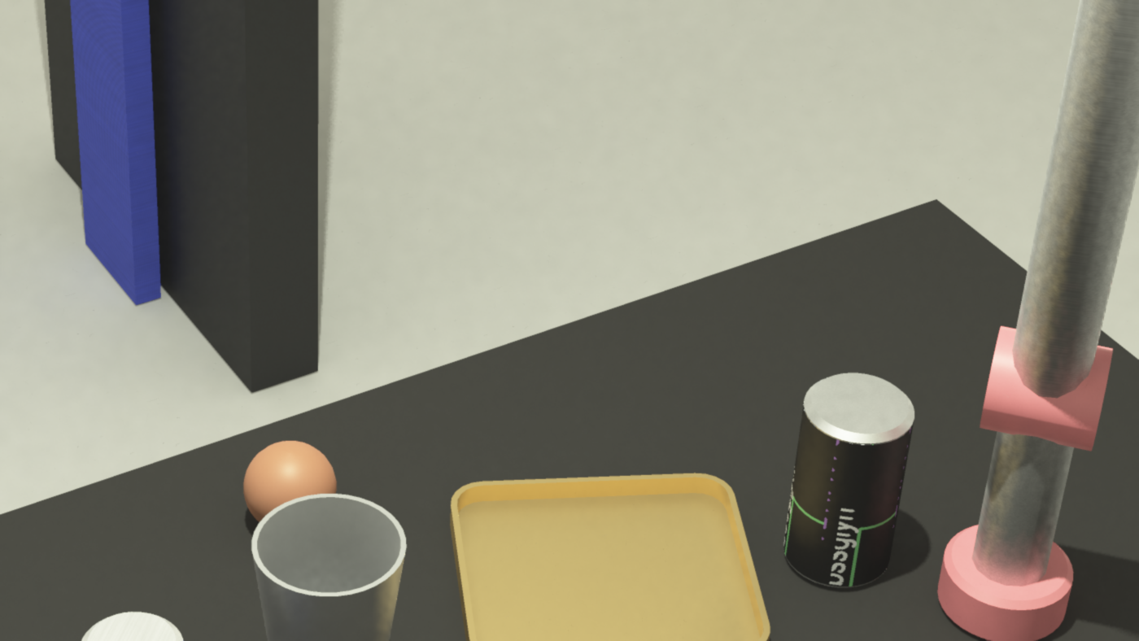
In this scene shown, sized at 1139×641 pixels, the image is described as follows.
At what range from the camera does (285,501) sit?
1.595m

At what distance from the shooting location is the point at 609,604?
5.222 feet

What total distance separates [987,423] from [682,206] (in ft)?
6.653

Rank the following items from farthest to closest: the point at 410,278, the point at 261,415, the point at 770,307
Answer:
the point at 410,278, the point at 261,415, the point at 770,307

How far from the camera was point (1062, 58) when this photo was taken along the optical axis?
12.766 ft

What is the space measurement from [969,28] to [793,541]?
2.441 meters

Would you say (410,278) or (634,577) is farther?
(410,278)

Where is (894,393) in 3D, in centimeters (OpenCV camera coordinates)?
(19.4, 4.3, 158.0)

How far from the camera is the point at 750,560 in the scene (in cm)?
161.2

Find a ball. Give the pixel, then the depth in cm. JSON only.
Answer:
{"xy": [285, 476], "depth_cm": 159.5}

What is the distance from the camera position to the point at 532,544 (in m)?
1.631

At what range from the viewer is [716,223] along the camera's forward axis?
349.6cm

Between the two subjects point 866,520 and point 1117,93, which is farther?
point 866,520

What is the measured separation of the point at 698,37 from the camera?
3.881 metres

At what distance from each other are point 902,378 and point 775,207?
1.754 metres

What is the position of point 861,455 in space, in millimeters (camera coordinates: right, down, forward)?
(171, 79, 1552)

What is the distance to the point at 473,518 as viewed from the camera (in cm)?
164.8

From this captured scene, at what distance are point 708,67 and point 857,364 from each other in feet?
6.718
